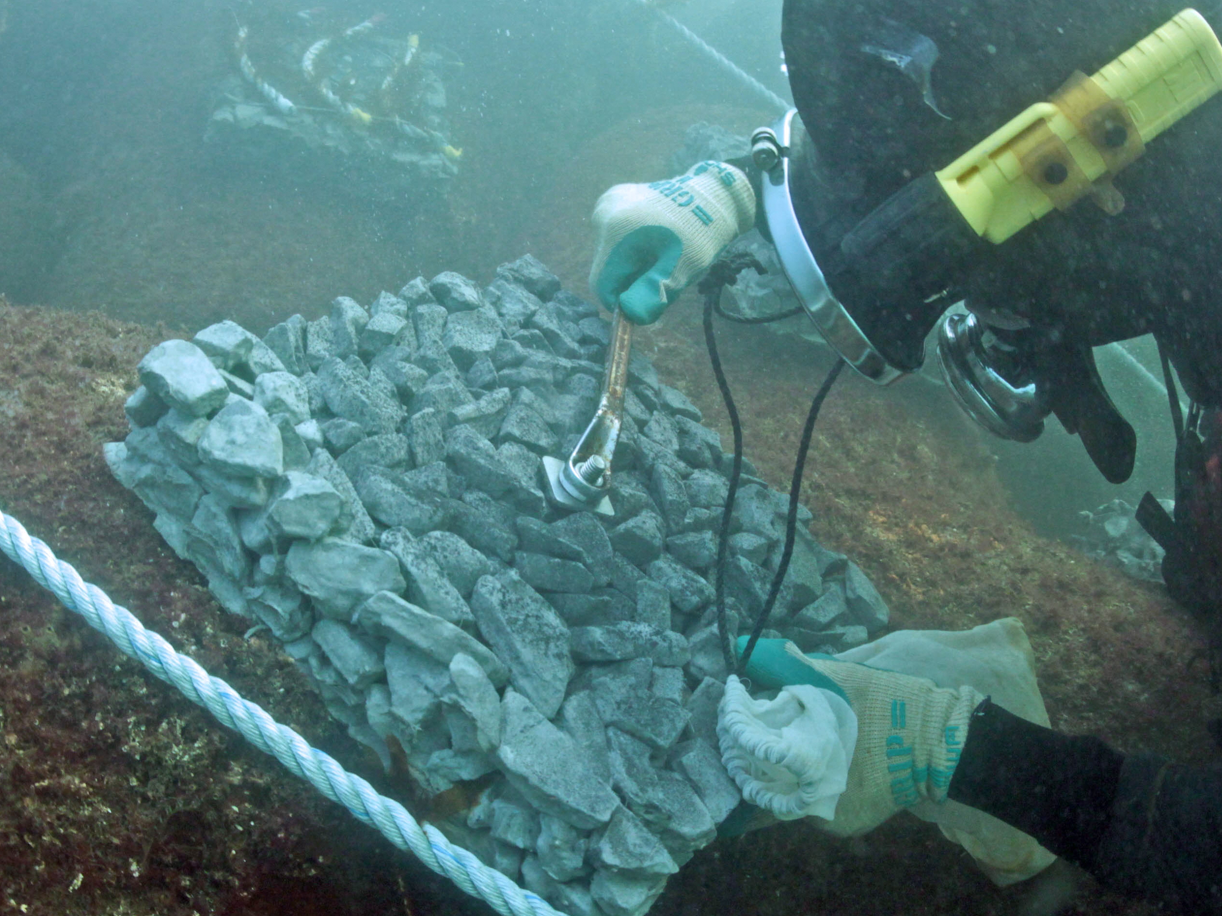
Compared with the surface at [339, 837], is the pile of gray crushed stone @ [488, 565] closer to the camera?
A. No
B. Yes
A.
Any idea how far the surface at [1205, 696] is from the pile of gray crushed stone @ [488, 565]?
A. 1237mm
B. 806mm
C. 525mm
C.
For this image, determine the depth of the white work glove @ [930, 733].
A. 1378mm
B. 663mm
B.
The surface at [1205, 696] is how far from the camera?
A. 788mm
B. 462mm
A.
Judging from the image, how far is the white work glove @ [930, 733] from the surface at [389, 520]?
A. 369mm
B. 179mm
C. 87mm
A.
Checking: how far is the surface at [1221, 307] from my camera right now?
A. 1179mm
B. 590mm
B.
